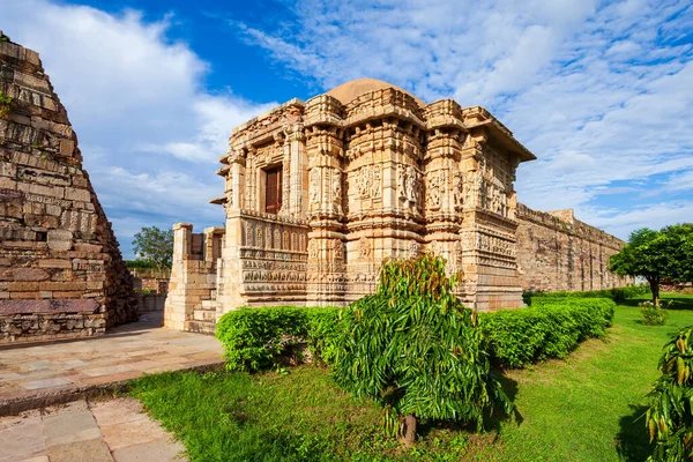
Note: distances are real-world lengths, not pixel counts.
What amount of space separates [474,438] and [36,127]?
10451mm

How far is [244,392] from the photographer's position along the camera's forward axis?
5297 mm

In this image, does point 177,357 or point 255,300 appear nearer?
point 177,357

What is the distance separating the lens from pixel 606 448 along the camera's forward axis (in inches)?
193

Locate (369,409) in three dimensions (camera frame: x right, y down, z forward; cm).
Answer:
(29, 233, 520)

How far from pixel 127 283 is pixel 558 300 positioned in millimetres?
13865

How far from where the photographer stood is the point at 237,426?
161 inches

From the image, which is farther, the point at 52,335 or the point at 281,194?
the point at 281,194

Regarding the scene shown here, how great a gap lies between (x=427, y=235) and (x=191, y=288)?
20.5 feet

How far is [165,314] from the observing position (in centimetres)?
1068

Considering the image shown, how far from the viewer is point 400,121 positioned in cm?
1002

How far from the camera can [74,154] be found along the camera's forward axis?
9.30m

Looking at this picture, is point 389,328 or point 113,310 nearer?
point 389,328

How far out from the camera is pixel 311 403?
521 centimetres

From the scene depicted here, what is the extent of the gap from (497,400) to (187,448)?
379 cm

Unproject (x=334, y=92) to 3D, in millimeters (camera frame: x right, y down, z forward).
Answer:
(-391, -4452, 12836)

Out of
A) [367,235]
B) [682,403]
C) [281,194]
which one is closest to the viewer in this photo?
[682,403]

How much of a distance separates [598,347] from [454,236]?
4665 millimetres

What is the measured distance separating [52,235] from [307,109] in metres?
6.52

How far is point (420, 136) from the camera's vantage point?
1070 centimetres

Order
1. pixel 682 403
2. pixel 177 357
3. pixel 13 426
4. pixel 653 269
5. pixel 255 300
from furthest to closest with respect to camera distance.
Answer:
1. pixel 653 269
2. pixel 255 300
3. pixel 177 357
4. pixel 13 426
5. pixel 682 403

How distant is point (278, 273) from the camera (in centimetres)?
865

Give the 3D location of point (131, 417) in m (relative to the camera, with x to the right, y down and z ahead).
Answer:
(-2.33, 2.02, 4.30)
